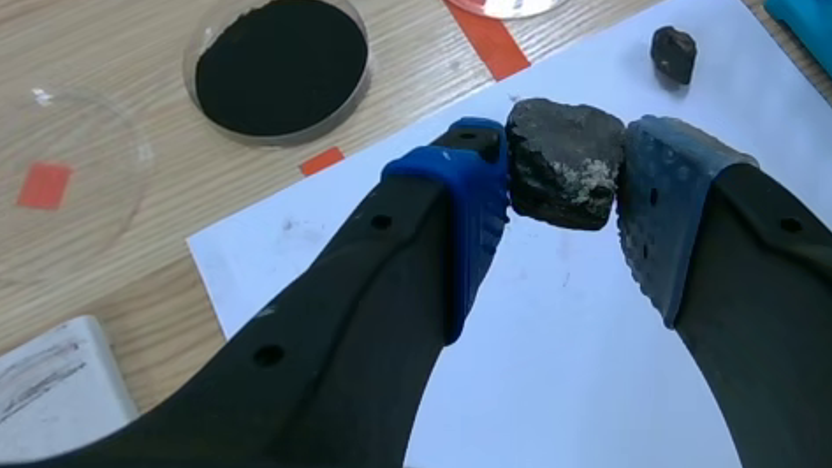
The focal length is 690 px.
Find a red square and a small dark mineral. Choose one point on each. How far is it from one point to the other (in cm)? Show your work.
Red square: pixel (48, 180), depth ≈ 31.5 cm
Small dark mineral: pixel (563, 146), depth ≈ 13.8 cm
Gap across the image ≈ 22.2 cm
Depth gap = 31.5 - 13.8 = 17.7 cm
Straight-line distance = √(gap across the image² + depth gap²) = √(22.2² + 17.7²) = 28.4 cm
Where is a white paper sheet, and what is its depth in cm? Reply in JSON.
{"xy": [572, 435], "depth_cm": 27.8}
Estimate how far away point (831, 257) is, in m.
0.09
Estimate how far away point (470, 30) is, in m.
0.35
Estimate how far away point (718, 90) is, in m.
0.34
